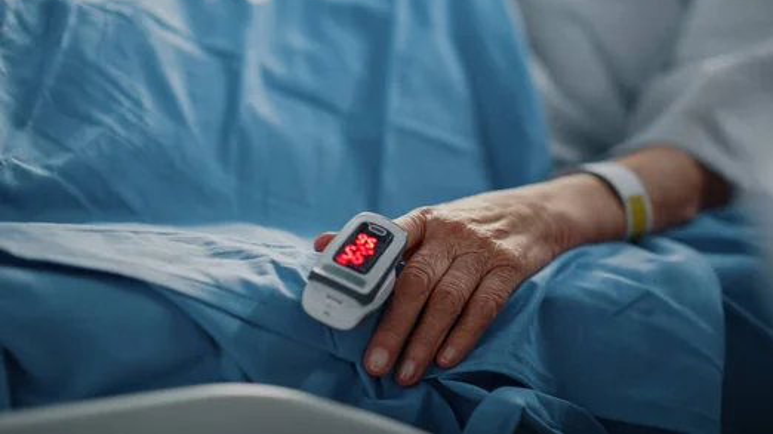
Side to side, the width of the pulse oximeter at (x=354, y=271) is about 0.036 metres.
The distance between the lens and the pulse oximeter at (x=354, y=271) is 0.624 metres.
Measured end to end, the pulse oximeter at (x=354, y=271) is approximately 0.057 metres.
